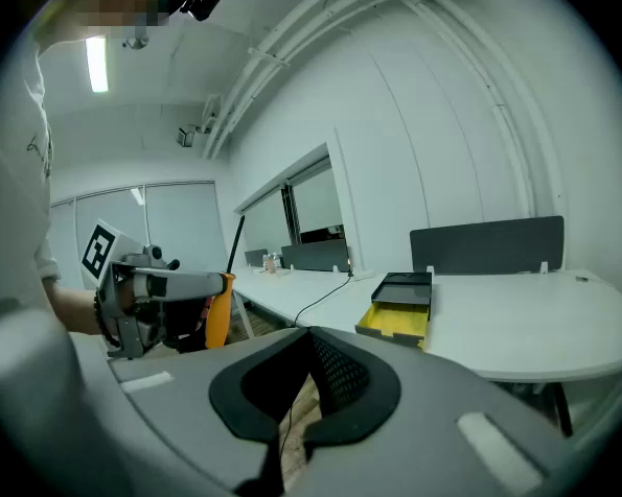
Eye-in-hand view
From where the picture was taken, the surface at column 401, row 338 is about 0.33 metres away.
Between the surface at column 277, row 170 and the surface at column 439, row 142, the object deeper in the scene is the surface at column 277, row 170.
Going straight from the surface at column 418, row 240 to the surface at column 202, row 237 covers 2.85 metres.
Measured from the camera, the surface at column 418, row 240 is 0.74 metres away.
